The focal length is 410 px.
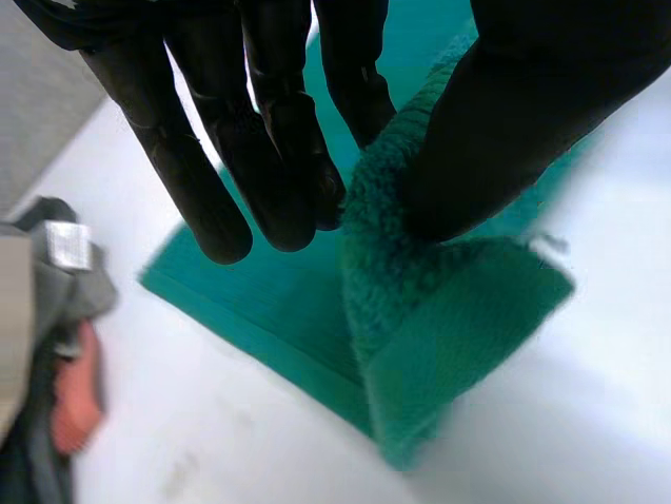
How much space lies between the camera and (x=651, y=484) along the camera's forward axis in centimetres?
16.1

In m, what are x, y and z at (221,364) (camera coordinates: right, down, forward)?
(-0.074, 0.073, 0.268)

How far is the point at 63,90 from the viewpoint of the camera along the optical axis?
0.619m

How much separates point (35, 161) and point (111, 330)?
444 mm

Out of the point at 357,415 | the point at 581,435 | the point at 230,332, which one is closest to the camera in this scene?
the point at 581,435

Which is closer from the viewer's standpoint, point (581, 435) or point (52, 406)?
point (581, 435)

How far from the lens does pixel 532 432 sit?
0.186 metres

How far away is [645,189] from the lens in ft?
0.697

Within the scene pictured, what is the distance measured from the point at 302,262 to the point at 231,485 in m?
0.140

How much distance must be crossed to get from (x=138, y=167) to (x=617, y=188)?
441 mm

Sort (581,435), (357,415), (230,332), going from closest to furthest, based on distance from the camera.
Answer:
(581,435) → (357,415) → (230,332)

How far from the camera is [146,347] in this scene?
0.992 feet

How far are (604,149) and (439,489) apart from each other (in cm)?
20.3

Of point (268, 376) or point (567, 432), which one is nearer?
point (567, 432)

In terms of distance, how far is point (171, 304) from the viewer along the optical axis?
0.312 metres

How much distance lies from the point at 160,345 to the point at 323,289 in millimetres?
130

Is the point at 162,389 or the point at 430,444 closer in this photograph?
the point at 430,444

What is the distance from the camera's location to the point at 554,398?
188 mm

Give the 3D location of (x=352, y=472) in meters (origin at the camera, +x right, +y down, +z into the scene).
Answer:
(0.009, 0.114, 0.211)

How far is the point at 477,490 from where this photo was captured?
0.185 metres

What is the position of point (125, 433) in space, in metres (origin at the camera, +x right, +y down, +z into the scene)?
(-0.139, 0.121, 0.272)

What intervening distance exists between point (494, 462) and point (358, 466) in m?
0.067

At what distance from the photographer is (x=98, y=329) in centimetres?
33.2
